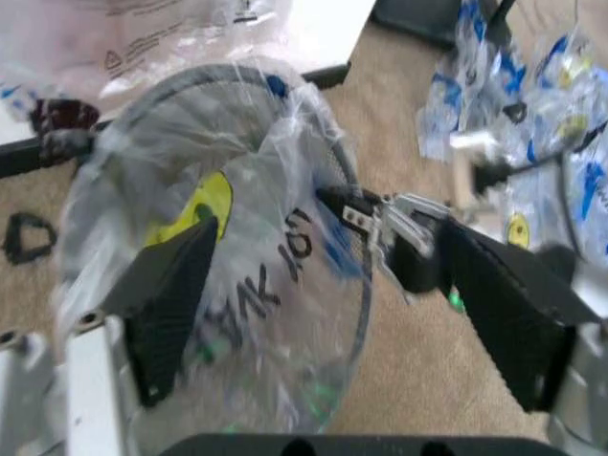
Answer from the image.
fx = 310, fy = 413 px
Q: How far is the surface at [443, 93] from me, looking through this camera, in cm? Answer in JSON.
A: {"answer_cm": 85.8}
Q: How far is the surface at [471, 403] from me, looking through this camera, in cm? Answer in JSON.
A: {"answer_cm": 64.5}
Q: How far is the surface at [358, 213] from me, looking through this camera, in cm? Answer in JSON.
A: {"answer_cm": 27.5}
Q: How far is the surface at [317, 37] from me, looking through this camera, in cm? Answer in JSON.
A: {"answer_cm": 67.7}
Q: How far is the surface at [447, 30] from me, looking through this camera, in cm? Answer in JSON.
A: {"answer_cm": 107.0}
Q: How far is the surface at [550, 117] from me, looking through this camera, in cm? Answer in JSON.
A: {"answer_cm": 93.8}
